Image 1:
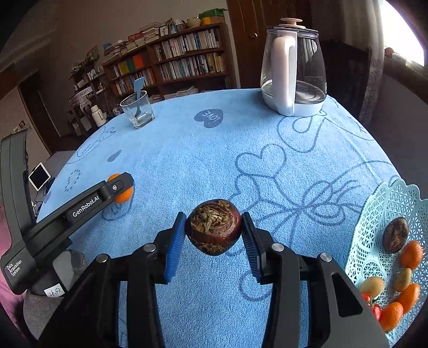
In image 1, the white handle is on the right.
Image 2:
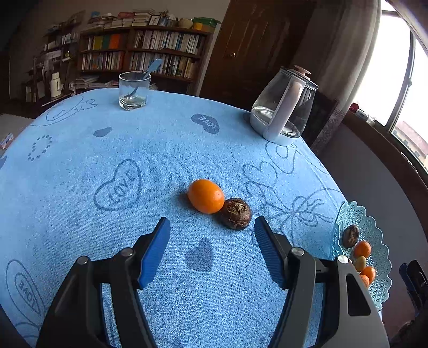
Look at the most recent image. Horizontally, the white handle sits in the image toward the right.
